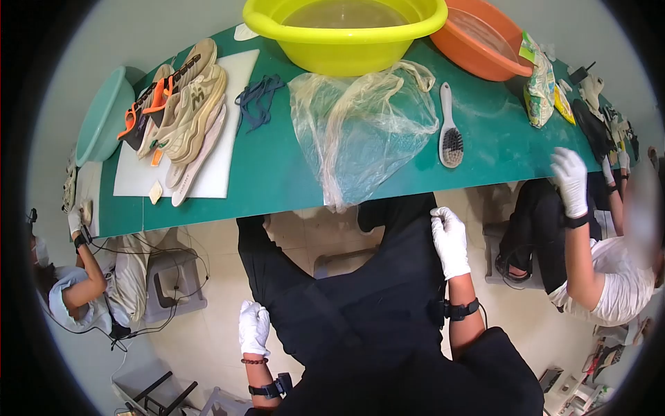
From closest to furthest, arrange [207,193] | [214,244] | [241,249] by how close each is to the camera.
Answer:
[207,193]
[241,249]
[214,244]

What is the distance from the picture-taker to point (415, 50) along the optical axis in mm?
401

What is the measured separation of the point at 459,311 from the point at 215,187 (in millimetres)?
539

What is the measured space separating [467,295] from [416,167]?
0.28 m

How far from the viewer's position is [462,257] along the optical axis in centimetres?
38.3

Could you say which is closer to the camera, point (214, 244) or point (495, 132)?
point (495, 132)

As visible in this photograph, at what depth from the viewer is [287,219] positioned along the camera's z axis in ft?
3.48

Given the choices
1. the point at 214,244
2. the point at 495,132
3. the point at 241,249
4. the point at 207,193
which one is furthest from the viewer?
the point at 214,244

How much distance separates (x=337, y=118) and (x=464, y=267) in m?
0.39

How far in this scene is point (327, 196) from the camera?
354 mm

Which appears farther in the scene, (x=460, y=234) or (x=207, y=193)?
(x=460, y=234)

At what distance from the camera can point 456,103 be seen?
38.3cm

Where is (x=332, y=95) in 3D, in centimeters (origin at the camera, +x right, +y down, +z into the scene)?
(-3.2, -21.4, 37.3)

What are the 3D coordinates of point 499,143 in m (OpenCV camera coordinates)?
(0.337, -0.140, 0.375)

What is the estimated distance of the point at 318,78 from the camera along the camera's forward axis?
0.37 meters

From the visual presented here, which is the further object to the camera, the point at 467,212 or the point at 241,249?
the point at 467,212

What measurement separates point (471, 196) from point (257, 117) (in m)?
1.13

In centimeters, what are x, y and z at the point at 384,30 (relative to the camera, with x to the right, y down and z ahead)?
(4.8, -24.3, 21.7)

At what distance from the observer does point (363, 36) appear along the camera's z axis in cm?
21.9

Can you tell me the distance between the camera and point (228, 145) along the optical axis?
35.4cm

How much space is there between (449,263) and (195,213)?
51.9cm

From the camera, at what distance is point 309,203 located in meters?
0.36

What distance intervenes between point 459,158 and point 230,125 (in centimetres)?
44.7
